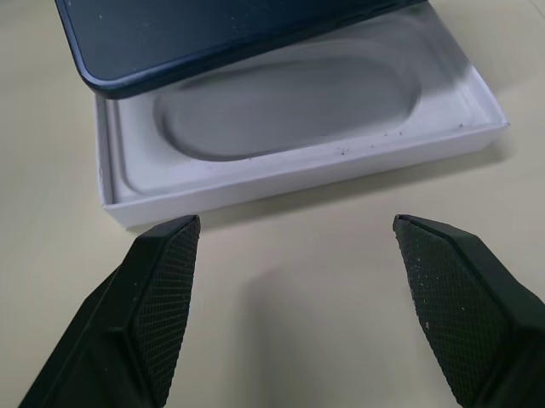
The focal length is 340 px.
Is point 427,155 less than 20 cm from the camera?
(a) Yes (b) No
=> a
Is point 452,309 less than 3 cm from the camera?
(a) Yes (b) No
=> b
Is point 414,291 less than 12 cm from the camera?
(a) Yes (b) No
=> a
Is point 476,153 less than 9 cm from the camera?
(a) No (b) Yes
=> a
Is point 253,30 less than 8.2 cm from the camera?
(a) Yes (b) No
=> b
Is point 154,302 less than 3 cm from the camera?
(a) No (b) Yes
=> a
